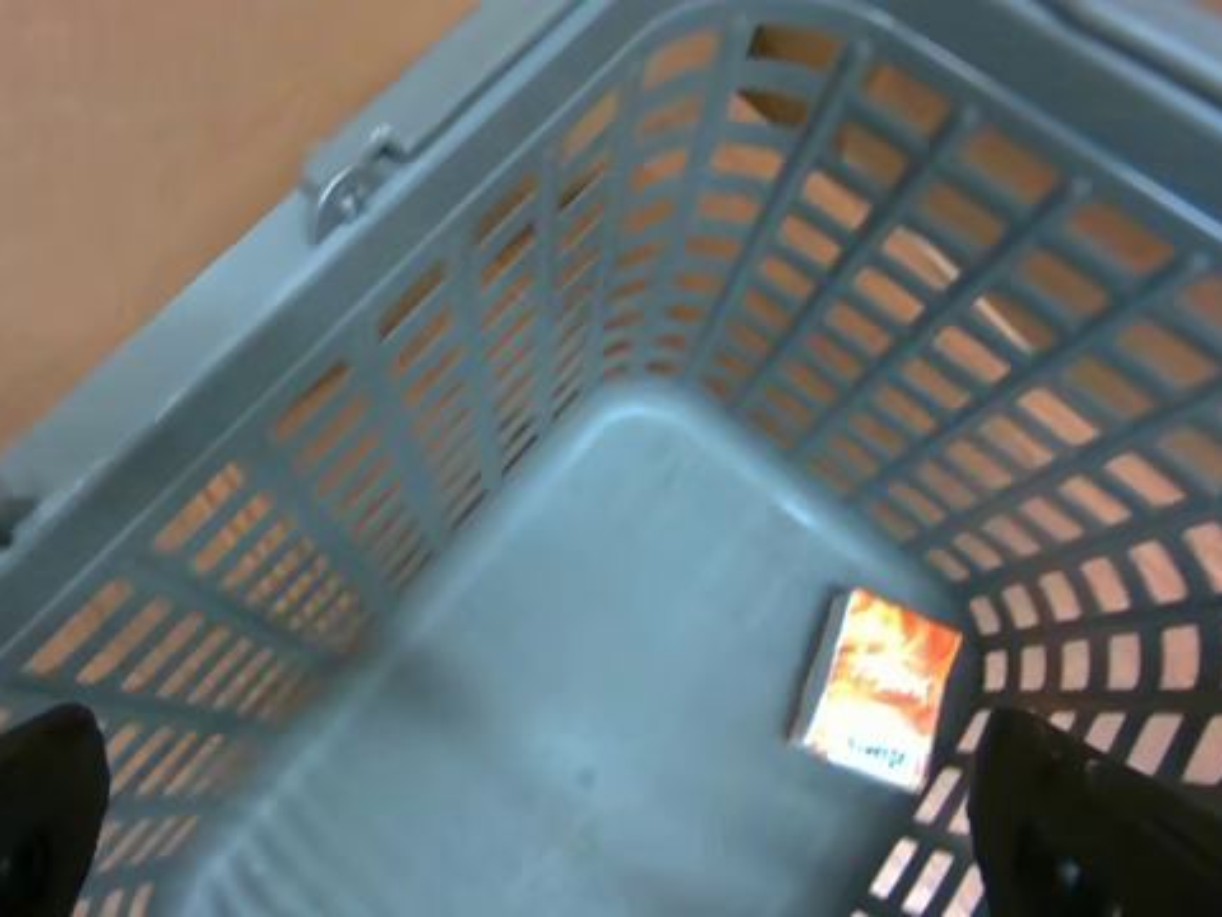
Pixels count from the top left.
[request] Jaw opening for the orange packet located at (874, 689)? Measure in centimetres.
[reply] Somewhere near 5.6 centimetres.
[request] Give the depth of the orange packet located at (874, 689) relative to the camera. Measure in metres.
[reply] 0.365 metres or so.
